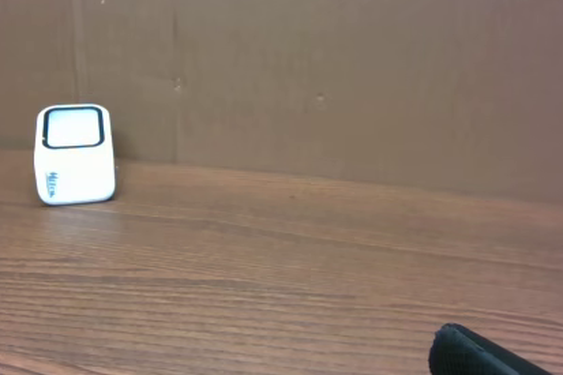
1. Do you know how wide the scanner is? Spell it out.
nine centimetres
